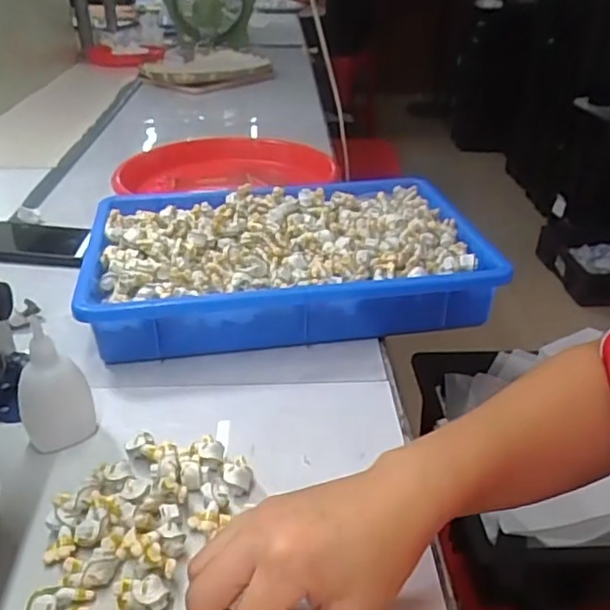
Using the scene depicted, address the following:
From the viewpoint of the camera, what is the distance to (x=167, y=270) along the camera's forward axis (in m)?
0.55

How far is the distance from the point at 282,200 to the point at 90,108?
87.0 centimetres

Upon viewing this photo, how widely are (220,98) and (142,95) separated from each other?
178 mm

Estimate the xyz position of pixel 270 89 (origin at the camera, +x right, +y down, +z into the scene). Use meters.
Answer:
(-0.085, -0.526, 1.523)

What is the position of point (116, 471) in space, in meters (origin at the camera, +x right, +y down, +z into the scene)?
(-0.120, 0.106, 0.397)

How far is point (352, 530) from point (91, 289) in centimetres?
34.9

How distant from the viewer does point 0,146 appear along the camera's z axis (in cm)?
122.3

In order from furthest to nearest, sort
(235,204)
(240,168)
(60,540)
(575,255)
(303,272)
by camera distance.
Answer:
(575,255) → (240,168) → (235,204) → (303,272) → (60,540)

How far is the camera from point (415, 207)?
64.8cm

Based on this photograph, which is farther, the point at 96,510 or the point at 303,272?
the point at 303,272

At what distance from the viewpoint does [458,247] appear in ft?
1.96

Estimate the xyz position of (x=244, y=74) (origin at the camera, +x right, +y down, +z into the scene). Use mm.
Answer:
(-140, -531, 1439)

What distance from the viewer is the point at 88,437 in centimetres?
44.3

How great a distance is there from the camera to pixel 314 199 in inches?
26.98

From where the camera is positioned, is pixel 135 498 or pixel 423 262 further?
pixel 423 262

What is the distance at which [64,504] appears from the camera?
380 millimetres

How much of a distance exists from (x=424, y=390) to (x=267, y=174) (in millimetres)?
409

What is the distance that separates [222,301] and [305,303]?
0.223 feet

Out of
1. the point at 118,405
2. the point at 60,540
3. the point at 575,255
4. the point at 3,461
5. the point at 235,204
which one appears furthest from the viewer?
the point at 575,255

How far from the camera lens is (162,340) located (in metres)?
0.52

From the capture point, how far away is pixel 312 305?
518 millimetres

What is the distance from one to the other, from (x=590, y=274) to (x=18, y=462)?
2193mm

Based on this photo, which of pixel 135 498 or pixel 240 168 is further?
pixel 240 168
